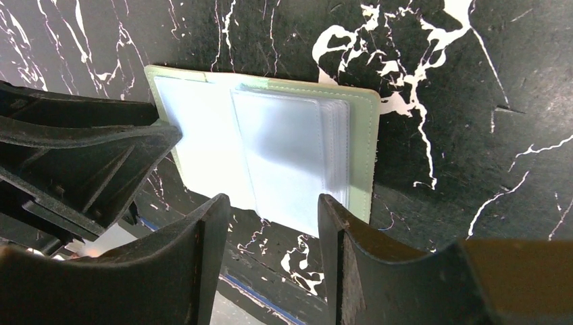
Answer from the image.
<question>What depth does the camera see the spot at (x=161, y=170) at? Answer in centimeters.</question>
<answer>Looking through the camera, the spot at (x=161, y=170) is about 27.2 cm away.</answer>
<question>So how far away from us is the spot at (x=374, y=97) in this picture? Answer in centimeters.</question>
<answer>From the lens, the spot at (x=374, y=97) is about 13.0 cm away.</answer>
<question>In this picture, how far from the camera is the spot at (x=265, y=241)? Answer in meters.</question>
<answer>The camera is separated from the spot at (x=265, y=241) by 0.249 m.</answer>
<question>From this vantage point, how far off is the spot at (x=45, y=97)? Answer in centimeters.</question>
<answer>The spot at (x=45, y=97) has a depth from the camera of 16.6 cm.</answer>
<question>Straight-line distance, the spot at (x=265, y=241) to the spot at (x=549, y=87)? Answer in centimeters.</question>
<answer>The vector from the spot at (x=265, y=241) to the spot at (x=549, y=87) has a length of 20.6 cm.</answer>
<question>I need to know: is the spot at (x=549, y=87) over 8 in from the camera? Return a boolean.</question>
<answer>False</answer>
